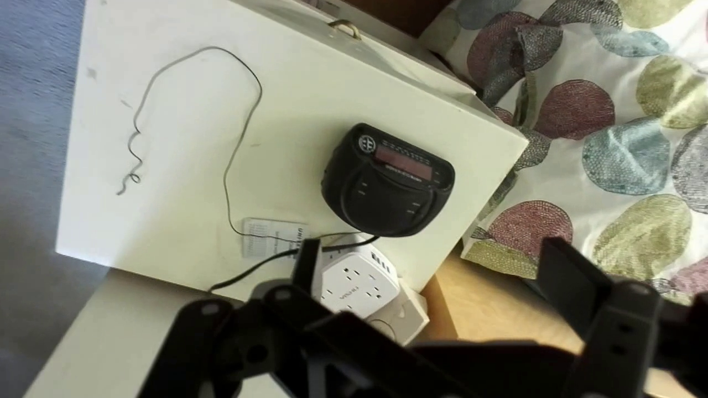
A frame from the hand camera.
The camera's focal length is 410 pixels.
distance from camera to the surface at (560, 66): 0.628 meters
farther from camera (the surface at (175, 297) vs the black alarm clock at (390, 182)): the surface at (175, 297)
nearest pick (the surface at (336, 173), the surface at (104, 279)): the surface at (336, 173)
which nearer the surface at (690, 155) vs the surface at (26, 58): the surface at (690, 155)
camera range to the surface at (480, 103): 0.533 meters
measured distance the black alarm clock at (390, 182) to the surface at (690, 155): 0.417 meters
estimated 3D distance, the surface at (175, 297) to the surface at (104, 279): 0.091 meters
